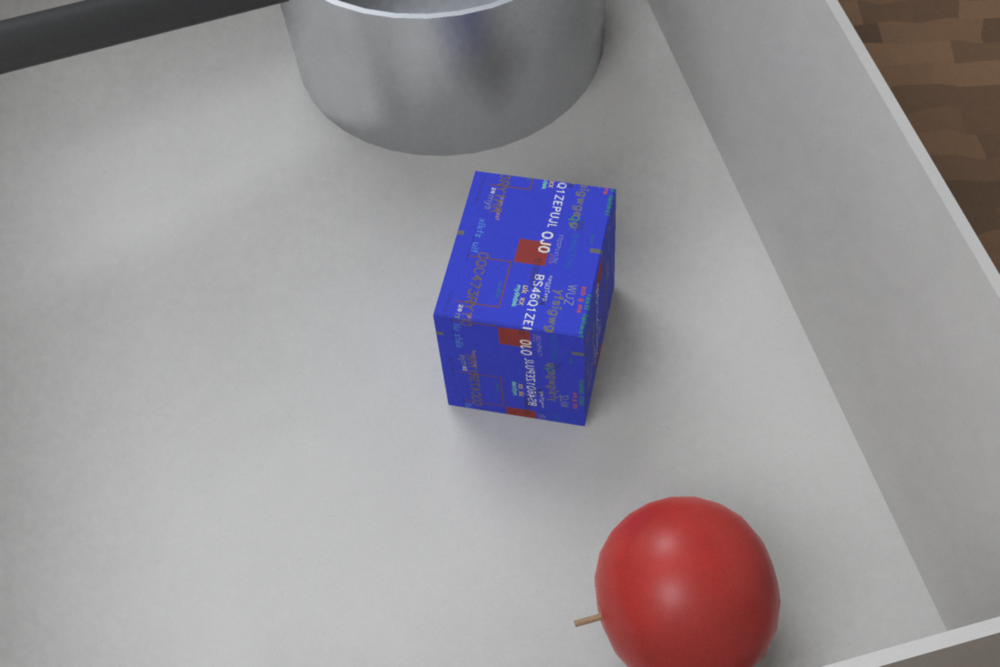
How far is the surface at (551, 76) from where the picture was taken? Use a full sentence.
From the look of it, the surface at (551, 76) is 676 mm from the camera.
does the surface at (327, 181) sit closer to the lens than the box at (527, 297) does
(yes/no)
No
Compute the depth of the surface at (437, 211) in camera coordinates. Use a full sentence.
The range from the camera to the surface at (437, 211) is 677 mm.
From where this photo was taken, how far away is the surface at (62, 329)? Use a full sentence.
The z-distance from the camera to the surface at (62, 329) is 650 mm.
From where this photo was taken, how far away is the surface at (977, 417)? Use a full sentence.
The surface at (977, 417) has a depth from the camera of 466 mm.
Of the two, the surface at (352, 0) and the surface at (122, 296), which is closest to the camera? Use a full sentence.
The nearer to the camera, of the surface at (352, 0) and the surface at (122, 296), is the surface at (122, 296).
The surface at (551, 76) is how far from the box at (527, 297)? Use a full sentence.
The estimated distance from the surface at (551, 76) to the box at (527, 297) is 164 mm.
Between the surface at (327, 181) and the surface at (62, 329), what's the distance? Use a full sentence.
The straight-line distance between the surface at (327, 181) and the surface at (62, 329) is 146 mm.
